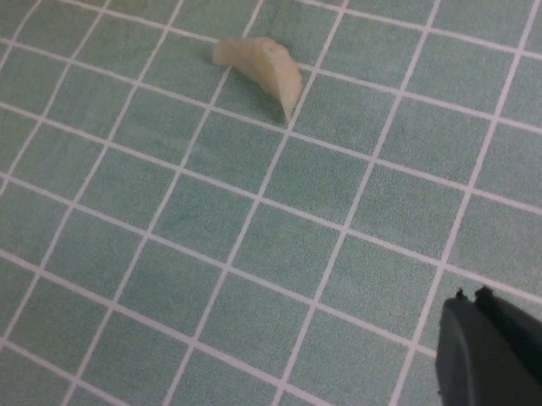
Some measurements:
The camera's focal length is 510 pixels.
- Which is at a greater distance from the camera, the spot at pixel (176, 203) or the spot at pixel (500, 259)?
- the spot at pixel (176, 203)
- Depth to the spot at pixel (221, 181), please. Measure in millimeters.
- approximately 273mm
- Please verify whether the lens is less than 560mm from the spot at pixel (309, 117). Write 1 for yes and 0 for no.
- 1
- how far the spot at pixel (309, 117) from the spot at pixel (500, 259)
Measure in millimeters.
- approximately 118mm
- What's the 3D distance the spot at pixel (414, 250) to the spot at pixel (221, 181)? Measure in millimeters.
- approximately 105mm
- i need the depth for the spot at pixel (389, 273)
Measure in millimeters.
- approximately 240mm
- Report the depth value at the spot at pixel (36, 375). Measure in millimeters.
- approximately 258mm
